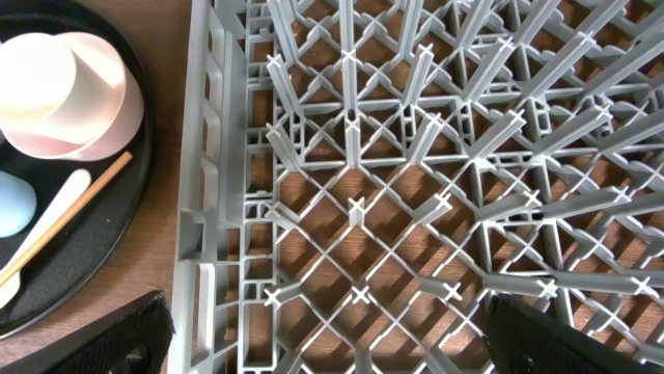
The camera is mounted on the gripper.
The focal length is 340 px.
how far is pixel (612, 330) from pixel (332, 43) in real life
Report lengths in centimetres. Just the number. 33.9
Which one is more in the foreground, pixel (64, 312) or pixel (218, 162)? pixel (218, 162)
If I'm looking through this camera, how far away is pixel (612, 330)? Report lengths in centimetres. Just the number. 26.0
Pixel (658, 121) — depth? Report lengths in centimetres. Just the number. 22.8
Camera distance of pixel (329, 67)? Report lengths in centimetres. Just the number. 31.3
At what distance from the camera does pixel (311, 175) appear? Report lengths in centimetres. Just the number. 30.6
